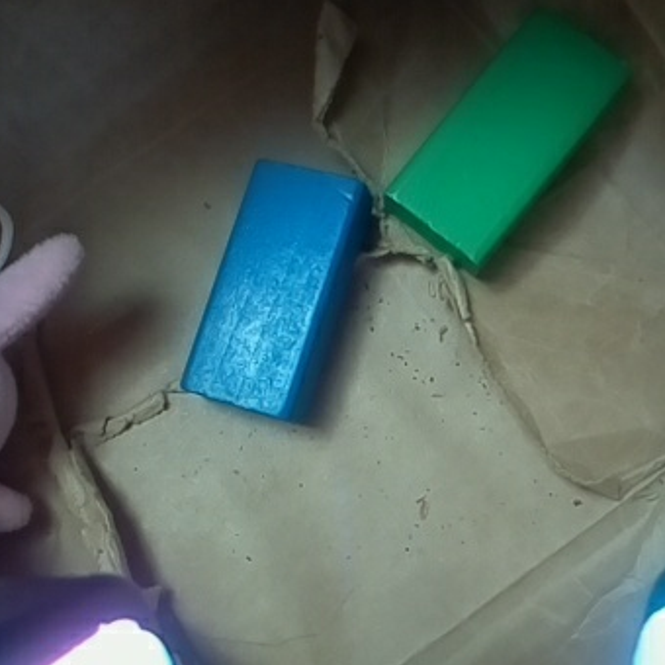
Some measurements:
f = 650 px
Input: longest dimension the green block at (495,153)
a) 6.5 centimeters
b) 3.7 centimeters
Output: a) 6.5 centimeters
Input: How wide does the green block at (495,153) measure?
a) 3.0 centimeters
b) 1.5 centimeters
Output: a) 3.0 centimeters
